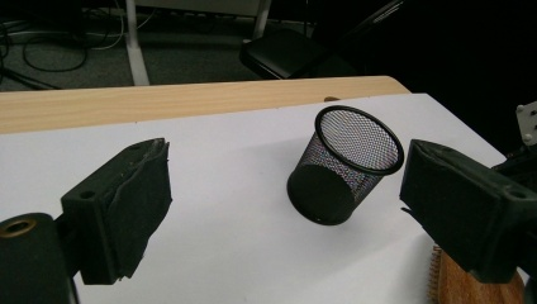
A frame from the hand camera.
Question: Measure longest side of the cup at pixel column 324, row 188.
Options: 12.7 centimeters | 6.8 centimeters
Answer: 12.7 centimeters

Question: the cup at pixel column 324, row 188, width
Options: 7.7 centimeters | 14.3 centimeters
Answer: 7.7 centimeters

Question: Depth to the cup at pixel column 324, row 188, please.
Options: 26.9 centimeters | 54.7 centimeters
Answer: 26.9 centimeters

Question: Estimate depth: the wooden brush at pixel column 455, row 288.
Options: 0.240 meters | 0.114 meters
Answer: 0.240 meters

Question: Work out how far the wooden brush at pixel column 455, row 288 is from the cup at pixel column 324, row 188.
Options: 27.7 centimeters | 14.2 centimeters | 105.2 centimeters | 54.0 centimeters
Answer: 14.2 centimeters

